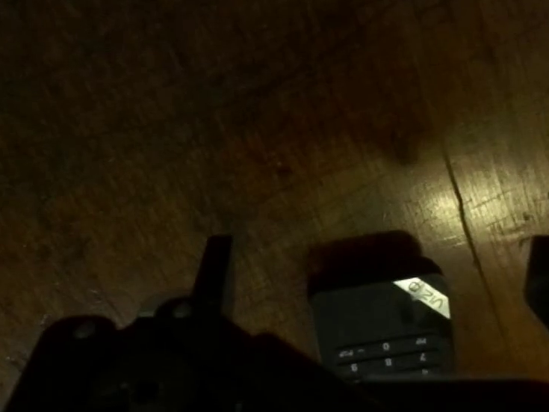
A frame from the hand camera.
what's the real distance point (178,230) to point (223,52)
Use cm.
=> 7.7 cm
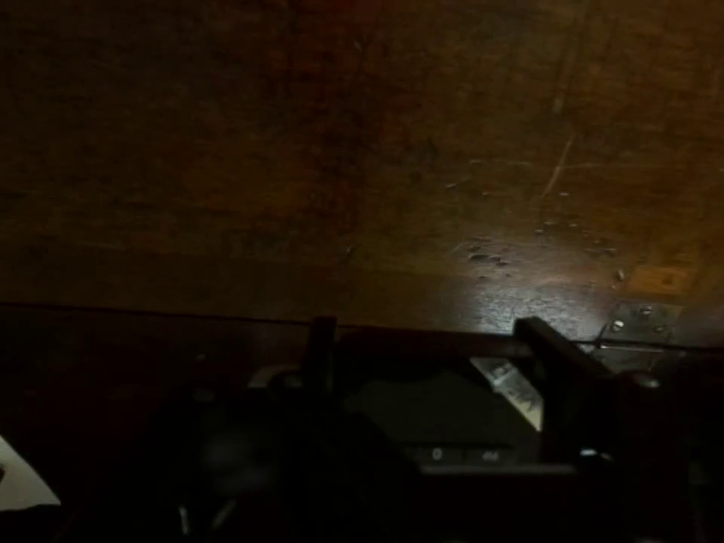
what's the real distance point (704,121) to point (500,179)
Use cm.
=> 9.8 cm
